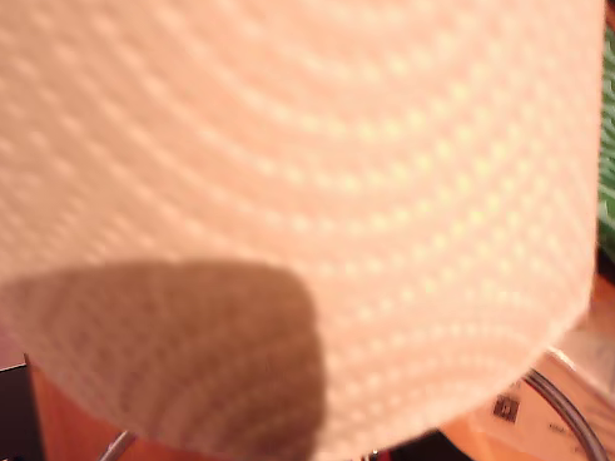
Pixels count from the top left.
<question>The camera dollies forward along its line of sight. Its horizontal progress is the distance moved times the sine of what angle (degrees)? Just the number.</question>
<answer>33</answer>
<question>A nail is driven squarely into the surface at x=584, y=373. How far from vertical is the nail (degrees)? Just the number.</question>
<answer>0</answer>
